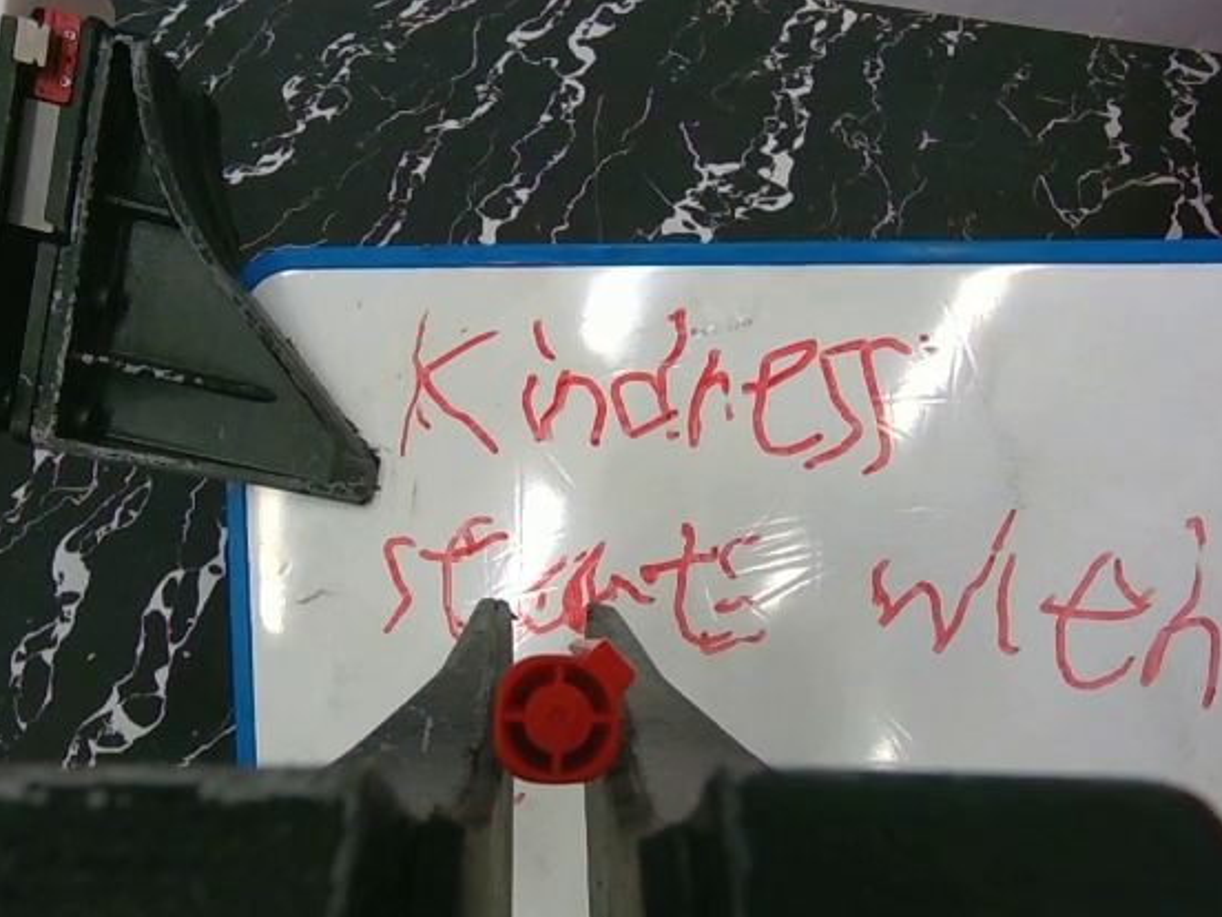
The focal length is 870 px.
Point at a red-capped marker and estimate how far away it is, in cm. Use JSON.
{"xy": [558, 720], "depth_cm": 9.3}
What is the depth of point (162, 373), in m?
0.215
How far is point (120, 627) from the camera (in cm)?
34.7
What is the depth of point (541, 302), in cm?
22.8
